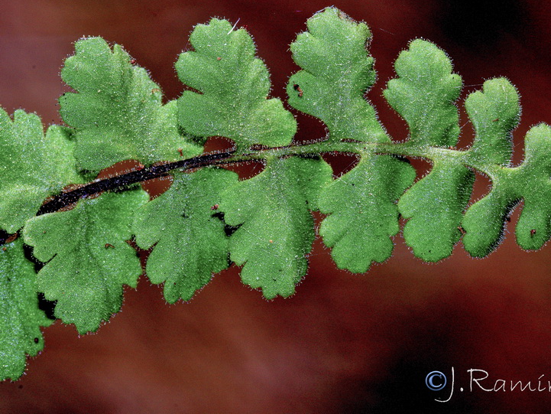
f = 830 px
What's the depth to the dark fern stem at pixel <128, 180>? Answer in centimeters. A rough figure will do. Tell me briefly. Estimated at 4 cm.
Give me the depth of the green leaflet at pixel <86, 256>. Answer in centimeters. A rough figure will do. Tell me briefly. Roughly 4 cm from the viewpoint.
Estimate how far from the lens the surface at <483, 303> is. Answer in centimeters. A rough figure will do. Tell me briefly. Somewhere near 6 cm.
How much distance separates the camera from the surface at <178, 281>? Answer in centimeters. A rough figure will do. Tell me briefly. 4 cm.
